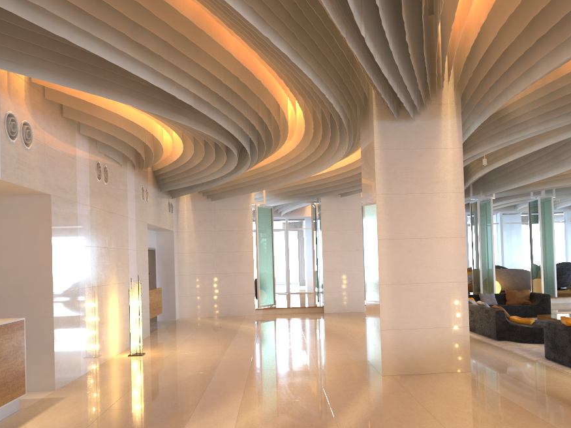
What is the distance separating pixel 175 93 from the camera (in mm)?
6643

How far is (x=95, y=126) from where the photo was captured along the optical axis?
9149 mm

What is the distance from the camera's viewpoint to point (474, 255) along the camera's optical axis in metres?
18.6

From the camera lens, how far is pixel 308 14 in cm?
545

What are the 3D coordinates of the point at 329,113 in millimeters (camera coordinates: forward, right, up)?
(8938, 674, 1539)

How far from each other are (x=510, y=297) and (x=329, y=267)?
17.6 feet

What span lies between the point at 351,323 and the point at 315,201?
489cm

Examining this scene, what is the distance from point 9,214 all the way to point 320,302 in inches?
498

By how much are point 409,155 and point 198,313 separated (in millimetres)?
11158

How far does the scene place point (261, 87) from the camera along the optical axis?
26.5ft

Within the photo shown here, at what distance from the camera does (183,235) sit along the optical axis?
17736 mm

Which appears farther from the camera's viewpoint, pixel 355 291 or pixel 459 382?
pixel 355 291

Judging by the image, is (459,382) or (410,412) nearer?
(410,412)

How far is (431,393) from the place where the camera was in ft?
21.8

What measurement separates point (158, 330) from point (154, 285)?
256 centimetres

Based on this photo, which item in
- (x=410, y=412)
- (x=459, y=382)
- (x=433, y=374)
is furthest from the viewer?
(x=433, y=374)

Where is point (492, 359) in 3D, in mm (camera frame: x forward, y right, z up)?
(8617, 3177, -2239)

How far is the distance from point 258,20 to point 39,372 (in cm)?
556

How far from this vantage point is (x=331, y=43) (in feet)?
20.3

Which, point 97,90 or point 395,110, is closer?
point 97,90

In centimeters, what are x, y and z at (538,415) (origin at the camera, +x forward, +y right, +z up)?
(553, 252, -200)

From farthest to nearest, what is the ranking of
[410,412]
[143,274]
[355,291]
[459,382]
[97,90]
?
[355,291]
[143,274]
[459,382]
[97,90]
[410,412]

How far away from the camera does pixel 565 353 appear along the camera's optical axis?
7.76 m
